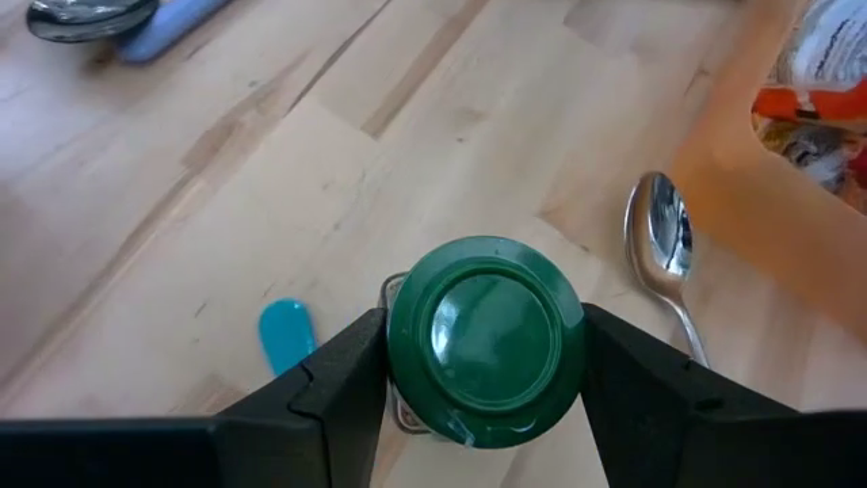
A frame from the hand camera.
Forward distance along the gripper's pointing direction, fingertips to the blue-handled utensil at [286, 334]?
I'd say 6.4 cm.
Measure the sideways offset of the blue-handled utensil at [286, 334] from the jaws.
For the blue-handled utensil at [286, 334]: 7.4 cm left.
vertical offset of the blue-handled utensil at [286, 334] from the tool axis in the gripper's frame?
Looks like 4.1 cm down.
